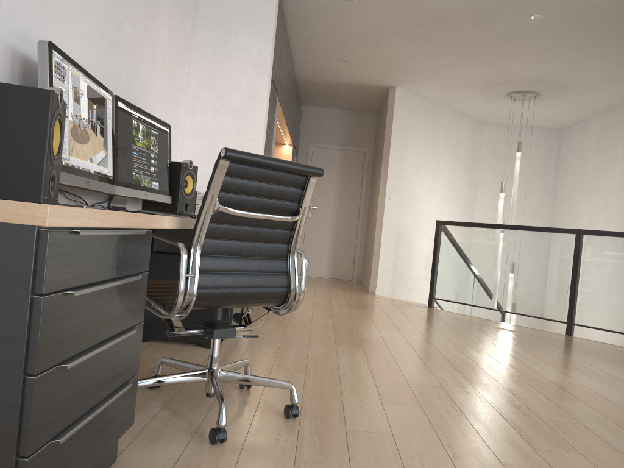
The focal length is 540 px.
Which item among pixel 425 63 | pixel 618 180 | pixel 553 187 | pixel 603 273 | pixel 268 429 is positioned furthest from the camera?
pixel 553 187

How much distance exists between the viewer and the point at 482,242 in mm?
5765

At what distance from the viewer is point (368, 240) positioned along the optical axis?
26.3 ft

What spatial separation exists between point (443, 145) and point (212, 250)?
253 inches

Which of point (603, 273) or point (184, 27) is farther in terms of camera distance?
point (603, 273)

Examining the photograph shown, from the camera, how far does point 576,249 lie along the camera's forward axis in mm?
5055

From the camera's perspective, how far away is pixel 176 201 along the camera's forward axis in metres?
3.21

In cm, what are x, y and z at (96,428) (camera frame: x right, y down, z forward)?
(-53, 48, 134)

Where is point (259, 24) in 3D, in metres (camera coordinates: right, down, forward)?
(-0.39, -1.56, 4.00)

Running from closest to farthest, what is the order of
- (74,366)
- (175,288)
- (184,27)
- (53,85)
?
(74,366) < (53,85) < (175,288) < (184,27)

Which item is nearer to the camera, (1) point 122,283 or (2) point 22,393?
(2) point 22,393

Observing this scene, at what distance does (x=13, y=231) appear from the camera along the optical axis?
3.30 ft

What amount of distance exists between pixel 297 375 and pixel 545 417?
1189 mm

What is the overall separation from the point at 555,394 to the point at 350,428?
141 cm

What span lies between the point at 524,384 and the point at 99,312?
2.53m

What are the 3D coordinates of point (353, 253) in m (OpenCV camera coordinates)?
(0.66, 0.30, 8.58)

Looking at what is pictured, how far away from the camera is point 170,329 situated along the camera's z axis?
200 centimetres

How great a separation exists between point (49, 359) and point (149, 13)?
8.41ft

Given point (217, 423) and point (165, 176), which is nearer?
point (217, 423)

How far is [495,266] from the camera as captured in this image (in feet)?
18.5

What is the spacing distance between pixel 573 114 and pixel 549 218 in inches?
68.2

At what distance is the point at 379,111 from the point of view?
829 centimetres

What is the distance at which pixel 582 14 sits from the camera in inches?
172
